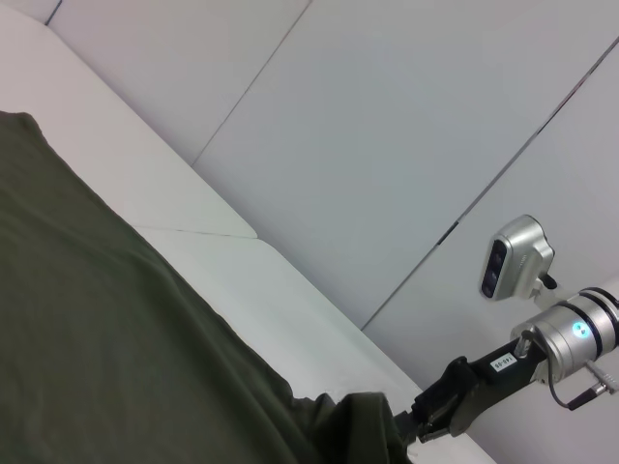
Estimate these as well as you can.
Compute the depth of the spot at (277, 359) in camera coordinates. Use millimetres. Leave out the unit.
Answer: 568
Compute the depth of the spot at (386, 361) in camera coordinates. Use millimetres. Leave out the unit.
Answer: 794
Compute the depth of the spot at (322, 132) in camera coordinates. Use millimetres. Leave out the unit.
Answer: 912
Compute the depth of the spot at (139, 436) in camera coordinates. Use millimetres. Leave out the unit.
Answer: 349
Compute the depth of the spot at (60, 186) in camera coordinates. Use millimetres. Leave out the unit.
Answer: 549
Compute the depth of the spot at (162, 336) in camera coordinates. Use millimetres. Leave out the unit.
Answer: 453
